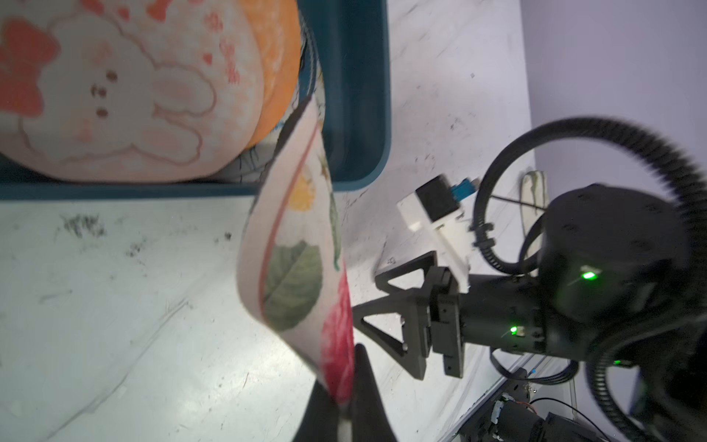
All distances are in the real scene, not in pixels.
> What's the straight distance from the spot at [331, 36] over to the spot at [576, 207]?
roughly 27 cm
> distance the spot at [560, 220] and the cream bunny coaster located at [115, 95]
roughly 30 cm
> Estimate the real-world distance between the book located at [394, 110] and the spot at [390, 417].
not in frame
